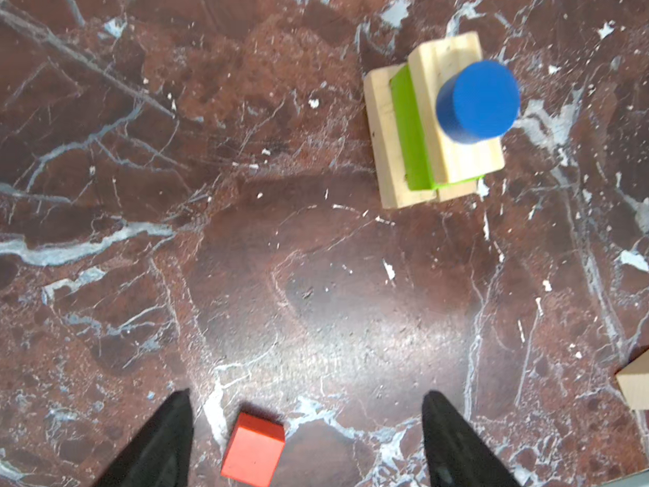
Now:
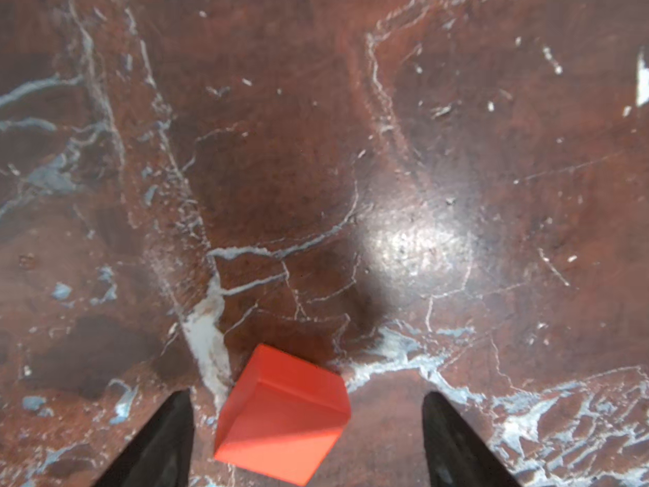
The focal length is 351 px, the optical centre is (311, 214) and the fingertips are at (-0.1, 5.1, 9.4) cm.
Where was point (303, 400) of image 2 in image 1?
[260, 436]
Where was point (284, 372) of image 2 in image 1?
[253, 425]
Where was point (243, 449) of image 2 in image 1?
[234, 468]
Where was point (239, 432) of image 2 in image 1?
[231, 459]
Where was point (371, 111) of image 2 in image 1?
[277, 299]
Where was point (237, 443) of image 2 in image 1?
[230, 465]
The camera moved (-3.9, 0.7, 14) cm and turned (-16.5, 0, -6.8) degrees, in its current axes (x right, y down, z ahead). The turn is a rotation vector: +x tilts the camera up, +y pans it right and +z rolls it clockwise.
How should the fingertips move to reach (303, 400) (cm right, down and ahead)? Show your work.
In image 1: (260, 436)
Lens distortion: small, but non-square pixels can throw off triangulation
Estimated depth ~ 9.7 cm
Right of the camera ~ -0.2 cm
Down from the camera ~ 4.8 cm
Offset = (right, down, depth) - fingertips = (-0.2, 4.8, 9.7) - (-0.1, 5.1, 9.4) = (-0.1, -0.3, 0.3) cm
If I closed now, would that point be between the fingertips? yes
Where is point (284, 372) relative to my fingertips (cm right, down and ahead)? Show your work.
In image 1: (253, 425)
Lens distortion: small, but non-square pixels can throw off triangulation
Estimated depth ~ 10.0 cm
Right of the camera ~ -0.8 cm
Down from the camera ~ 4.2 cm
Offset = (right, down, depth) - fingertips = (-0.8, 4.2, 10.0) - (-0.1, 5.1, 9.4) = (-0.7, -0.9, 0.6) cm
If I closed now, would that point be between the fingertips? maybe
